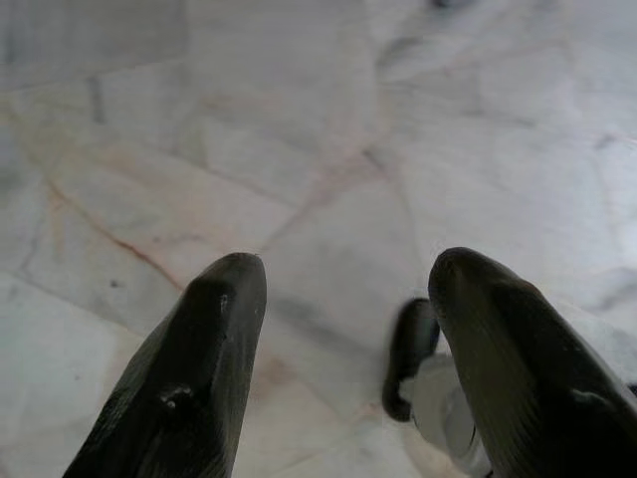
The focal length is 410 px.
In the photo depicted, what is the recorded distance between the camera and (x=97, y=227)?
2.609ft

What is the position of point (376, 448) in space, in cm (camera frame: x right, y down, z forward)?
(9.0, 34.8, 67.0)

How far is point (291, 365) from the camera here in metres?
0.697

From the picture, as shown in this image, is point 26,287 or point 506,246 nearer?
point 506,246

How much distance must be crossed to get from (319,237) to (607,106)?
24.25 inches

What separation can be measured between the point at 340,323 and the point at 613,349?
1.444 ft

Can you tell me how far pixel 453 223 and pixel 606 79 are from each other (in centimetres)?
46.4

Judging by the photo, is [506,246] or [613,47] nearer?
[506,246]

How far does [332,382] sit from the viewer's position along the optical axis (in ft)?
2.252

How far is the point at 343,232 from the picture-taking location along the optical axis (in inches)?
27.81

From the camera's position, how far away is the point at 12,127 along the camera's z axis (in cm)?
87.4

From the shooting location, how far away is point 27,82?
0.882 m

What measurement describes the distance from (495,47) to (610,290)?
1.694ft

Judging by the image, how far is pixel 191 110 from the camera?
0.838 metres

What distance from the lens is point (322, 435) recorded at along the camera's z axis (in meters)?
0.681

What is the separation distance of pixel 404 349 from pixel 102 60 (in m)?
0.869

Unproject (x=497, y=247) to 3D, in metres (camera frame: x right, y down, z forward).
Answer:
(0.295, 0.012, 0.678)

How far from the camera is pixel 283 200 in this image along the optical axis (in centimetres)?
73.3

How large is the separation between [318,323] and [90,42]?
79.1 centimetres

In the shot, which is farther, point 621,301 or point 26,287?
point 26,287

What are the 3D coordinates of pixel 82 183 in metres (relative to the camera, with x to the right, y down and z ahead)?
(-0.501, -0.118, 0.831)
